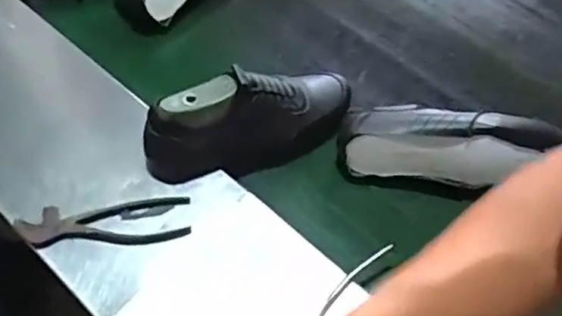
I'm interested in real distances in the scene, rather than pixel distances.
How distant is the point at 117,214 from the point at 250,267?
169 mm

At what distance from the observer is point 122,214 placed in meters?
0.718

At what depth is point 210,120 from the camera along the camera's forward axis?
71.3cm

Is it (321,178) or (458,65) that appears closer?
(321,178)

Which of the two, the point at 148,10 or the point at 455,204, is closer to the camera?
the point at 455,204

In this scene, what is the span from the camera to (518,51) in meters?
0.944

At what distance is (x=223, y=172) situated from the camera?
0.749 m

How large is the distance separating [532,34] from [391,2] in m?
0.229

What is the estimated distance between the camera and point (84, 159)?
786mm

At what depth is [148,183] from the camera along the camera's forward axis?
0.743 metres

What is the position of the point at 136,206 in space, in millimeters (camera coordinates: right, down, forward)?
(-171, 57, 723)

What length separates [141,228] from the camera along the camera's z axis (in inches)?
27.87

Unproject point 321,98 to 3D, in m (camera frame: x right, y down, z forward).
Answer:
(0.055, -0.080, 0.813)

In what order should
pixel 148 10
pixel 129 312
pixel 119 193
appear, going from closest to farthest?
pixel 129 312
pixel 119 193
pixel 148 10

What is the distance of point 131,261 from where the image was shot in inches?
27.27

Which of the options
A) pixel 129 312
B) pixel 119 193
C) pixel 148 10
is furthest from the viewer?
pixel 148 10

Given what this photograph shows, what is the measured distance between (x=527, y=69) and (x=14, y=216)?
751mm

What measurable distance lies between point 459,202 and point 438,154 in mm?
85

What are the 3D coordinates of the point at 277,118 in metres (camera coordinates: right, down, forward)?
(-0.004, -0.050, 0.771)

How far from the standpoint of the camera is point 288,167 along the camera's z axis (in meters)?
0.794

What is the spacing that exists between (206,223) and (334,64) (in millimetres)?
347

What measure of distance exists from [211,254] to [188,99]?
0.594 ft
